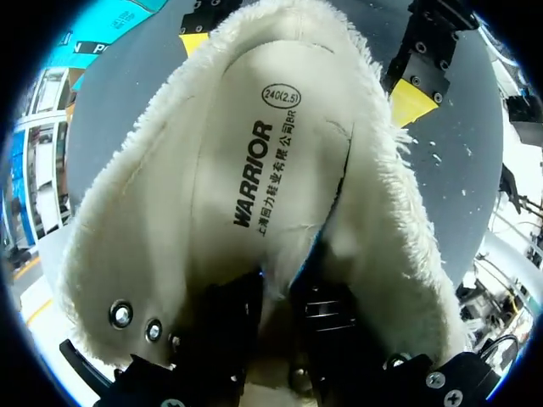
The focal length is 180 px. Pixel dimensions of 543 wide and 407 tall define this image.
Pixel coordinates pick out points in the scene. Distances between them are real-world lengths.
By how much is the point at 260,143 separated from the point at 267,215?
3.3cm

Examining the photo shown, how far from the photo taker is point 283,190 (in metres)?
0.080

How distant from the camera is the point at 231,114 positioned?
0.073 metres

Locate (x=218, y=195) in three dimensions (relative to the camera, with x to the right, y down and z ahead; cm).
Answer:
(-2.8, -0.6, 8.4)

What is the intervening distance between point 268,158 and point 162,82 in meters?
0.111

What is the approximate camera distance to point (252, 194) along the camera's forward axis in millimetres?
82

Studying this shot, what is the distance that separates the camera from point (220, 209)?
86 mm

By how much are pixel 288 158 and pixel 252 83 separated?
40 millimetres

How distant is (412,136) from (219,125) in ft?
0.348

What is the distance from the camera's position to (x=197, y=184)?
0.083 meters

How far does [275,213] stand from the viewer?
8.3 cm

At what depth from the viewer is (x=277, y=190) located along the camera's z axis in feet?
0.264

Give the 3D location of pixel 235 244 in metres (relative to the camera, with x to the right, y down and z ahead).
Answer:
(-0.021, 0.018, 0.089)

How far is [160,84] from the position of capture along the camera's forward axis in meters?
0.090

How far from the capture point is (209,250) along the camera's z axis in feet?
0.295

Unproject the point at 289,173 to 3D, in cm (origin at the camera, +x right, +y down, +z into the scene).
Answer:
(0.6, -1.5, 7.7)

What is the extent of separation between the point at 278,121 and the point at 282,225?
0.048 m
